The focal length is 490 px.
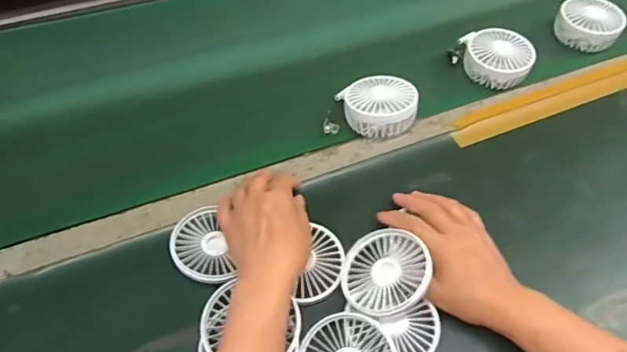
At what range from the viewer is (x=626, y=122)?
0.612 meters

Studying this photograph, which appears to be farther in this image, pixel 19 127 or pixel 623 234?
pixel 19 127

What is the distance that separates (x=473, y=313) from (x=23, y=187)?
1.871ft

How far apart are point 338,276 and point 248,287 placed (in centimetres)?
10.5

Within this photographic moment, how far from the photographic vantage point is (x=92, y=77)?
0.747 meters

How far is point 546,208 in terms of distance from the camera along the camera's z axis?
0.553 metres

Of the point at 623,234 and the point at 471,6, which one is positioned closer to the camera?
the point at 623,234

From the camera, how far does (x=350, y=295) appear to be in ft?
1.558

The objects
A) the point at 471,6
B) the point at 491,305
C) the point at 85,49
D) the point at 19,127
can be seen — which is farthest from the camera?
the point at 471,6

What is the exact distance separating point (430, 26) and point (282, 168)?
508 millimetres

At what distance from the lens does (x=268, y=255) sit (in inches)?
17.06

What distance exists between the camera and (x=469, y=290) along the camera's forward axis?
0.449 metres

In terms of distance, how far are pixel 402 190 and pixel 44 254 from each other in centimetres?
38.7

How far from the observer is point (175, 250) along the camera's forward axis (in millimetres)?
494

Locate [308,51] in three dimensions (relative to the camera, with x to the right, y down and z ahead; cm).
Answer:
(-0.9, -22.7, 89.9)

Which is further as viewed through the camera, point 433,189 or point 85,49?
point 85,49

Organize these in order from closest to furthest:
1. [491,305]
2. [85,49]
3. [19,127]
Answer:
[491,305], [19,127], [85,49]

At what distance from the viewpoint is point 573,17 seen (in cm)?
70.7

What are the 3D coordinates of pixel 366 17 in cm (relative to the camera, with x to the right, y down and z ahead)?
(9.7, -29.0, 90.4)

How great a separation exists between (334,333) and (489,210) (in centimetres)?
22.8

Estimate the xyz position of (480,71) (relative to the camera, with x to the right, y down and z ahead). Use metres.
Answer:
(0.222, -0.140, 0.657)

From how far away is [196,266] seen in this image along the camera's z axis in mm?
484

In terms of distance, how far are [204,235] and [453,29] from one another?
2.108 feet
